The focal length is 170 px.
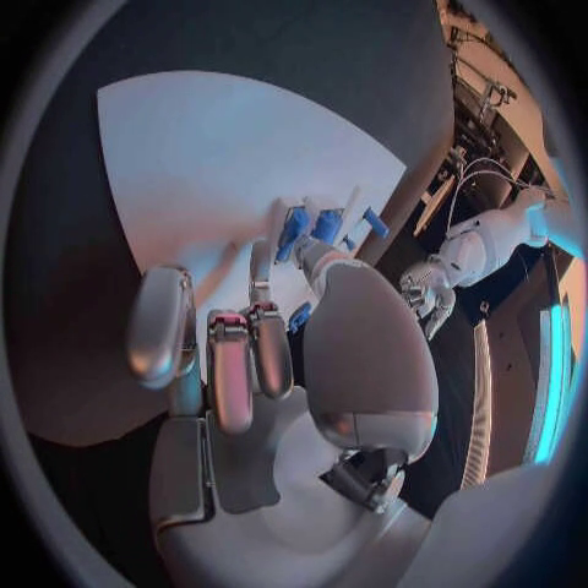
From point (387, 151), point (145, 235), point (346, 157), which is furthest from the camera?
point (387, 151)

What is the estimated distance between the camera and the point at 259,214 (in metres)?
0.13

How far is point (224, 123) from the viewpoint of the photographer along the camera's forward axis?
0.220 feet

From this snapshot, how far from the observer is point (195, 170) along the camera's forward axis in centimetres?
7.5

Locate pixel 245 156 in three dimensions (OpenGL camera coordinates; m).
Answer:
(-0.028, 0.070, -0.089)

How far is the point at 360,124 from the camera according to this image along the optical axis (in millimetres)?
117

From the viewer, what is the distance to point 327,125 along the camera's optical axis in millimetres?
104

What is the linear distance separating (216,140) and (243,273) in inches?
4.29

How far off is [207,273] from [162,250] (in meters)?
0.05

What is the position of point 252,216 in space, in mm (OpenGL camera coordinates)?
(-30, 50, -126)

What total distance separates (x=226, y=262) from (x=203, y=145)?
0.08m

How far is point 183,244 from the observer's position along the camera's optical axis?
0.328ft

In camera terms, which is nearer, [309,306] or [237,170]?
[237,170]

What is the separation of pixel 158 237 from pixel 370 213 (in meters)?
0.26

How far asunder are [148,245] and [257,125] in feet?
0.30

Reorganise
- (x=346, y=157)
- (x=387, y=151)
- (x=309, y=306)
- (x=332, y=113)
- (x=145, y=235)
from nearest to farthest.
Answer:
(x=145, y=235) → (x=332, y=113) → (x=346, y=157) → (x=387, y=151) → (x=309, y=306)

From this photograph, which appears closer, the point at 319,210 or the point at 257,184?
the point at 257,184

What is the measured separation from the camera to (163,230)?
8.3cm

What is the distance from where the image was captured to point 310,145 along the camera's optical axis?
11.0 centimetres

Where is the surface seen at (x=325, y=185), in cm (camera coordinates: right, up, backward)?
(3.6, 8.7, -15.1)

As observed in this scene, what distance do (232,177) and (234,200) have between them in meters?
0.01

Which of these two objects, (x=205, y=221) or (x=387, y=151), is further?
(x=387, y=151)

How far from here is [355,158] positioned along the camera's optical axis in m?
0.15
